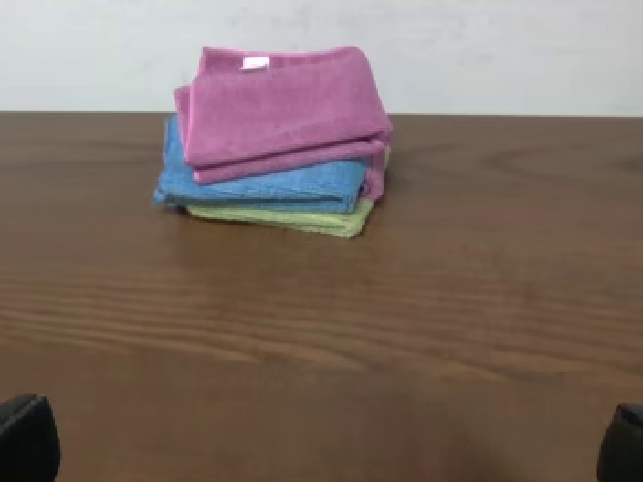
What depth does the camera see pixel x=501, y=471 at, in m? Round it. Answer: Pixel x=501, y=471 sits 0.27 m from the camera.
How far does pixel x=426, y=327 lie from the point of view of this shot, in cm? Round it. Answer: The distance from the camera to pixel x=426, y=327 is 35 cm.
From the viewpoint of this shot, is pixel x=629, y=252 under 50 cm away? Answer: yep
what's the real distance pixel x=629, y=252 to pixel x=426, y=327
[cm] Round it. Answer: A straight line from pixel x=629, y=252 to pixel x=426, y=327 would be 16 cm long.
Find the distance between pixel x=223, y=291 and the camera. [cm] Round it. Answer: Pixel x=223, y=291 appears at a camera distance of 39 cm.
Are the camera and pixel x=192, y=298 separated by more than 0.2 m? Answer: yep
